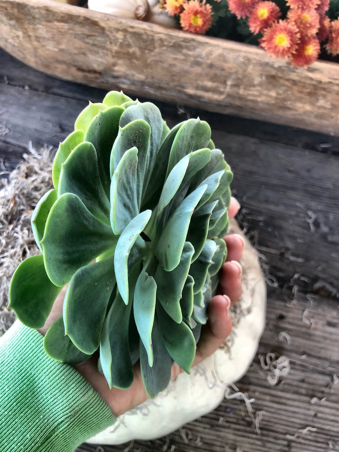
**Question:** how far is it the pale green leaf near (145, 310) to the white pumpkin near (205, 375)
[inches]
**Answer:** 8

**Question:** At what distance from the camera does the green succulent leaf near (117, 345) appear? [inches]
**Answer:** 11

